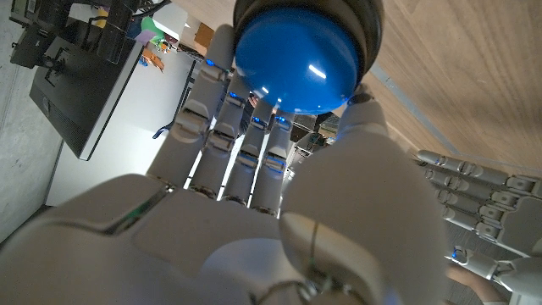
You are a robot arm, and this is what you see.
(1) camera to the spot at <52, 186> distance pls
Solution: The depth is 174.5 cm.
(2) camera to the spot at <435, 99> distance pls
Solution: The depth is 28.0 cm.
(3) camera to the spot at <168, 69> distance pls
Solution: The depth is 185.0 cm.
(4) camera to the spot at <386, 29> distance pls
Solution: The depth is 19.9 cm.
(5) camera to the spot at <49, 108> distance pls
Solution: The depth is 65.6 cm.
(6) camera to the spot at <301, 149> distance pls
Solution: The depth is 241.5 cm.
